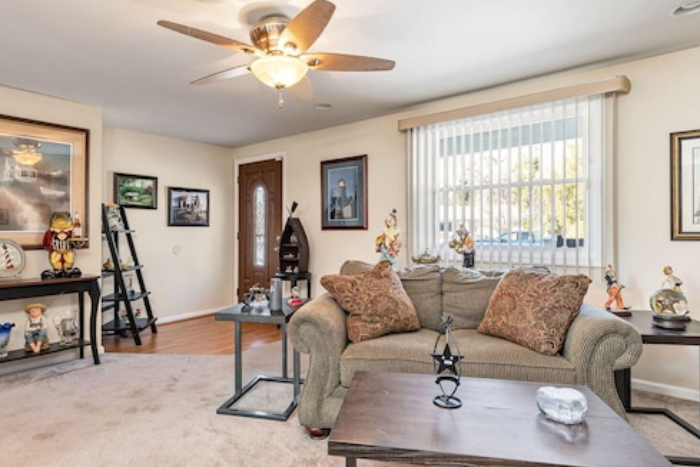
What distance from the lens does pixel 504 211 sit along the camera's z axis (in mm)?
3514

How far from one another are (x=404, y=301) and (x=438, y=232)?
4.68 ft

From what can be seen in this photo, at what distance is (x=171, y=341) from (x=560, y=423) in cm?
385

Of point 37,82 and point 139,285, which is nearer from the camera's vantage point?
point 37,82

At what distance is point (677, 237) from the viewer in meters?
2.89

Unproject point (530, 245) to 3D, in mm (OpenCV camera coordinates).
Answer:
(1490, 98, 3419)

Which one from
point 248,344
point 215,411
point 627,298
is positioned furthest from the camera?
point 248,344

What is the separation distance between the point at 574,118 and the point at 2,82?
181 inches

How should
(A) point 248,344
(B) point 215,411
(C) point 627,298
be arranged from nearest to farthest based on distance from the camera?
1. (B) point 215,411
2. (C) point 627,298
3. (A) point 248,344

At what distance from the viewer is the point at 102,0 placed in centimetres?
204

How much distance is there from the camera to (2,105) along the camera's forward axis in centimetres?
318

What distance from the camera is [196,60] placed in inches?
110

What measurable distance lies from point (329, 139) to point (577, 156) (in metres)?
2.60

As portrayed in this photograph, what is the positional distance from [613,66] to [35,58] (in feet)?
13.8

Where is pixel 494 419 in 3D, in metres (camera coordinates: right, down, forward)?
(0.51, 0.66, 1.46)

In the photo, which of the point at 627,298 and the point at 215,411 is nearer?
the point at 215,411

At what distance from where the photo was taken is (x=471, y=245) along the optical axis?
3430 mm

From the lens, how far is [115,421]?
2377 mm

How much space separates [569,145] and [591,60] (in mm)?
615

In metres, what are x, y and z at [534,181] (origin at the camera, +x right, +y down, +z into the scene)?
(1.50, -0.43, 3.36)

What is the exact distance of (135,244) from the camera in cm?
480

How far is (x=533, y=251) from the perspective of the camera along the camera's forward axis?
3419 mm
